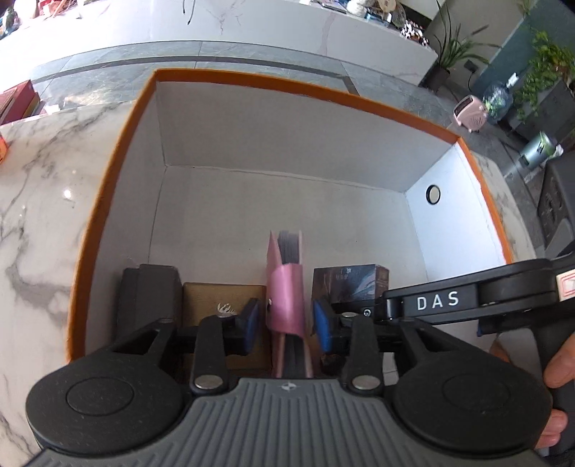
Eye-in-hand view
The estimated depth of the point at (425, 308) from the camera is 11cm.
Of the two, the point at (177, 121) and the point at (140, 151), the one nearest the camera is the point at (140, 151).
The point at (102, 52) is at a depth of 91cm.
Measured point to point, the point at (140, 151) and the point at (425, 308) are 20cm apart.
From the look of it, the point at (110, 133) is 25cm from the camera.
The point at (467, 229) is at a depth of 22cm.
The depth of the point at (112, 157) is 12cm.
